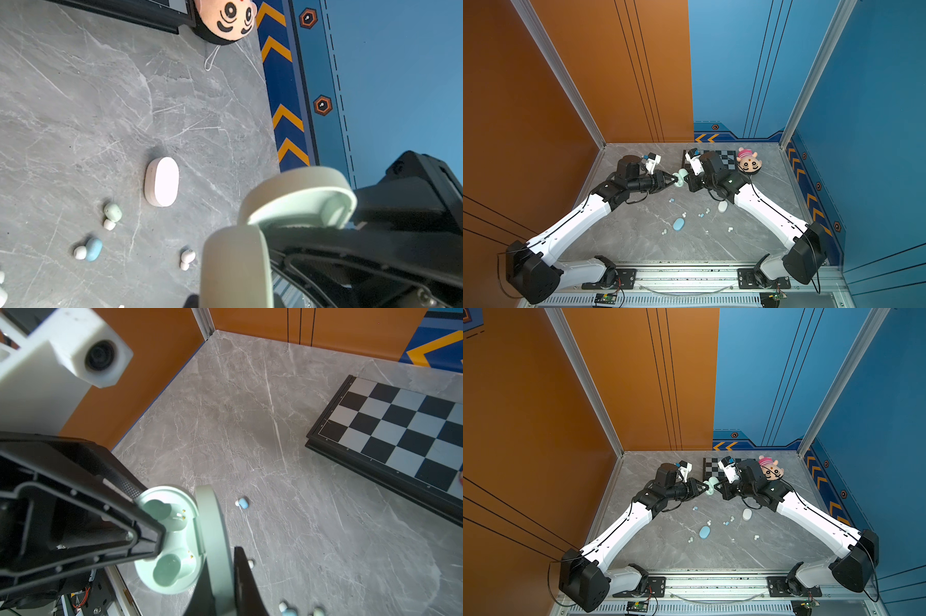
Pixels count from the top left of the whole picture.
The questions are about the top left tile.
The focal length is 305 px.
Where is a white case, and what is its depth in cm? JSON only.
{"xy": [162, 181], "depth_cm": 38.3}
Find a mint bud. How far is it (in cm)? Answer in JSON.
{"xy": [112, 211], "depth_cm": 33.5}
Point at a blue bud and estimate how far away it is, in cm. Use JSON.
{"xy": [93, 248], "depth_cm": 31.2}
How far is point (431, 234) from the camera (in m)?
0.12
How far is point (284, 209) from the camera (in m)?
0.12
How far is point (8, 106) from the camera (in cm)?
27.6
